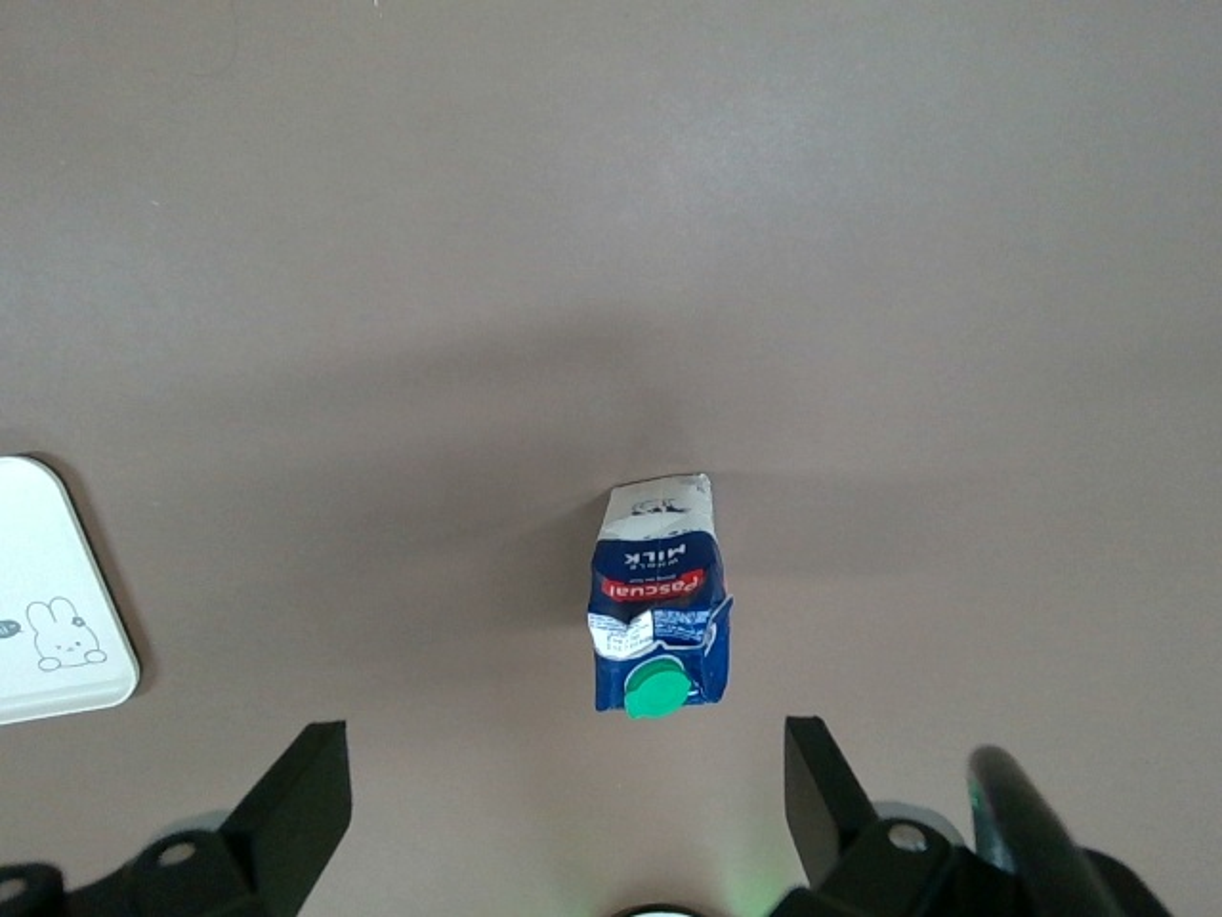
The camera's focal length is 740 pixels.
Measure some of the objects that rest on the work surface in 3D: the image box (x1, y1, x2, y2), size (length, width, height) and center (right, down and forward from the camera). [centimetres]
- blue milk carton: [588, 474, 733, 718]; [7.5, 7.4, 20.2]; [3.0, 7.0, 46.0] cm

